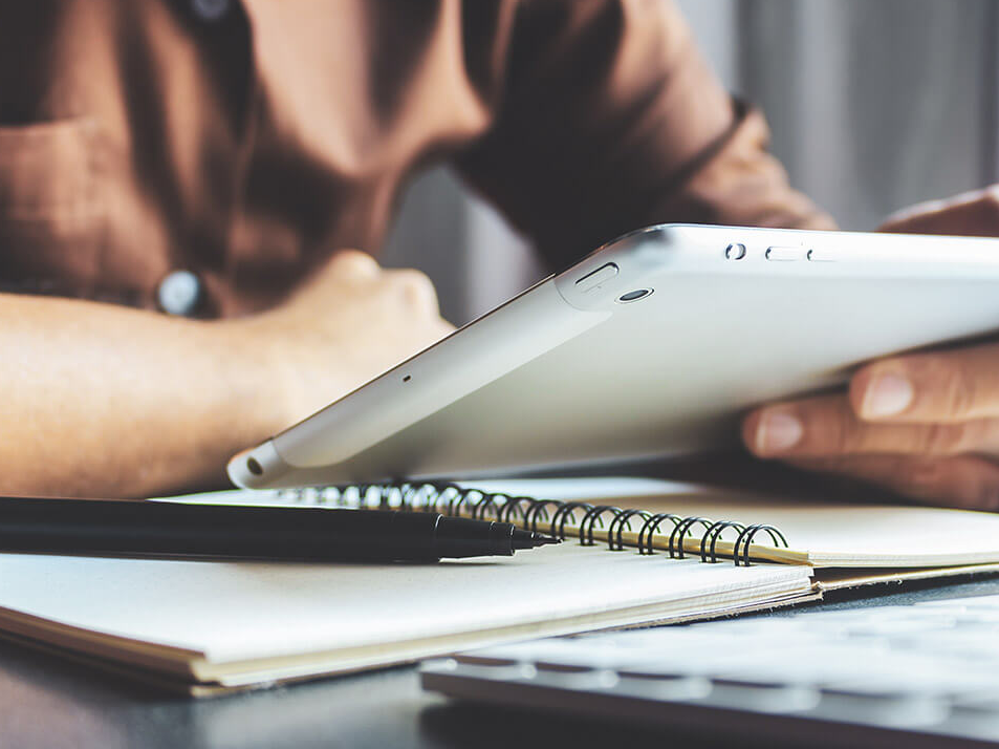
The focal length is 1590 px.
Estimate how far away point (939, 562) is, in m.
0.347
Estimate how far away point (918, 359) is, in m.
0.436
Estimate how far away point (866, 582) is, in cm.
33.2
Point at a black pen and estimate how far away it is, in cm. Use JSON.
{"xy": [198, 529], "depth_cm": 32.8}
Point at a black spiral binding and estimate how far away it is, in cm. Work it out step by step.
Location: (554, 515)
Edges: (283, 491), (785, 544)
Apparent size = √((785 − 283)² + (544 − 491)²) = 505 px
Physical size ≈ 11.8 cm
Depth = focal length × physical size / apparent size = 1590 × 11.8 / 505 = 37.2 cm
